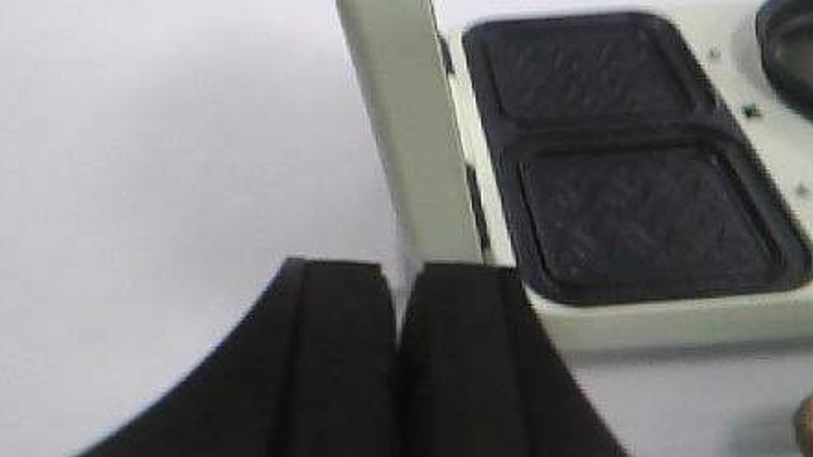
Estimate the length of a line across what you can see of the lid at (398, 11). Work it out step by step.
True size ~ 3.0 cm
Edge pixels: (344, 22), (433, 4)
Apparent size = sqrt((433 - 344)**2 + (22 - 4)**2) = 91 px
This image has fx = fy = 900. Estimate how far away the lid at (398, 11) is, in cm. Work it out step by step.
Distance from the camera = focal length * true size / apparent size = 900 * 3.0 / 91 = 29.7 cm
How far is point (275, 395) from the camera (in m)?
0.09
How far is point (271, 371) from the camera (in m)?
0.09
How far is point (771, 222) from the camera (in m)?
0.44
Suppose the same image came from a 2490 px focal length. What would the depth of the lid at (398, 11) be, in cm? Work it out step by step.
Distance from the camera = focal length * true size / apparent size = 2490 * 3.0 / 91 = 82.1 cm
